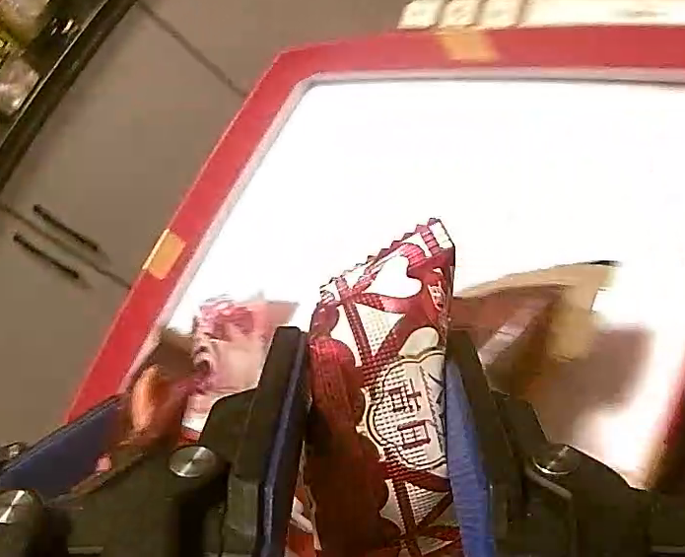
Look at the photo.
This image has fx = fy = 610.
Out of the spot at pixel (386, 319) and the spot at pixel (566, 279), which is closer in? Answer in JSON.
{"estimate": "spot at pixel (386, 319)"}

What's the z-distance of the spot at pixel (479, 230) from the camera? Give it in inches. A rough figure will do. Answer in JSON.
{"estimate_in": 9}

Compare the spot at pixel (599, 433) with the spot at pixel (547, 3): which one is closer to the camera? Answer in JSON.
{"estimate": "spot at pixel (599, 433)"}

Distance of the spot at pixel (566, 279) relative to the spot at pixel (599, 433)? Give it in inches. A rough figure will do. Answer in JSON.
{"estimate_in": 2}

The spot at pixel (485, 333) is less than 7.9 inches from camera, true? Answer in JSON.
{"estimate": true}

